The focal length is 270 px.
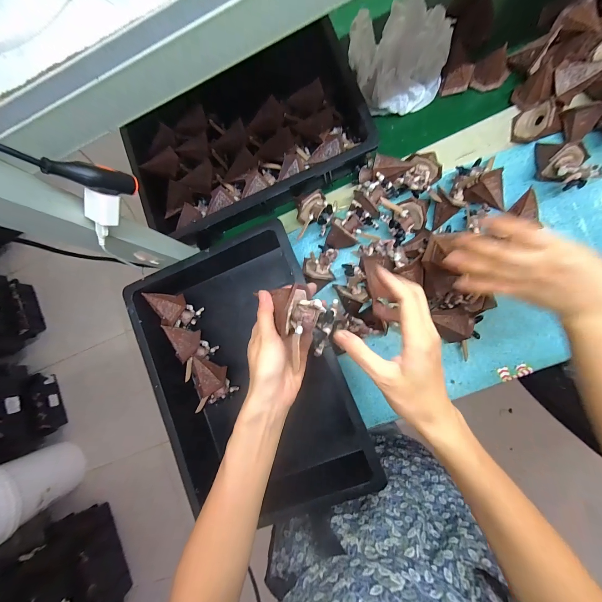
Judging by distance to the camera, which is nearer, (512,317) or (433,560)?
(433,560)

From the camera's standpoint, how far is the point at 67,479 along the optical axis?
117.9cm

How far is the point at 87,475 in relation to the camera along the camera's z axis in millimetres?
1332

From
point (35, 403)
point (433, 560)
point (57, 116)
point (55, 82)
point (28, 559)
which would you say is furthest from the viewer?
point (35, 403)

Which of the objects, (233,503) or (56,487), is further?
(56,487)

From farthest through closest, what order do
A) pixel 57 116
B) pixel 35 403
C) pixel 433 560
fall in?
1. pixel 35 403
2. pixel 433 560
3. pixel 57 116

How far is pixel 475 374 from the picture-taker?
46.5 cm

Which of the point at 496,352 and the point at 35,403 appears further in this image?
the point at 35,403

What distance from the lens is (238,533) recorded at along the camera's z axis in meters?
0.264

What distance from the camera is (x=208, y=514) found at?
264 millimetres

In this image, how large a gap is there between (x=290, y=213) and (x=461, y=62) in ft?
1.289

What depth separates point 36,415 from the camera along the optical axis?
125.1cm

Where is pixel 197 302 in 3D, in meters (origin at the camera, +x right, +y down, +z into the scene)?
(-0.206, 0.003, 0.530)

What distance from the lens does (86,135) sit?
0.244 meters

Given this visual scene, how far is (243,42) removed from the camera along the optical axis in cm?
22.8

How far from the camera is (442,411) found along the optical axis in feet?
0.767

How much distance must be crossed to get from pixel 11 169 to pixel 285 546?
24.52 inches

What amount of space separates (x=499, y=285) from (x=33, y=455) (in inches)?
71.57

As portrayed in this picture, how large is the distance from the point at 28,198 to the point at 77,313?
1.626 metres

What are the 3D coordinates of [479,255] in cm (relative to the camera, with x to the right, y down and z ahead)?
(19.8, -5.1, 29.6)

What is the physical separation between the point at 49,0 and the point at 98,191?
0.454 feet

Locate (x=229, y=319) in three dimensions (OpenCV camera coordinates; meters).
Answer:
(-0.142, 0.038, 0.532)

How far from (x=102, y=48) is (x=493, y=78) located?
1.909 feet
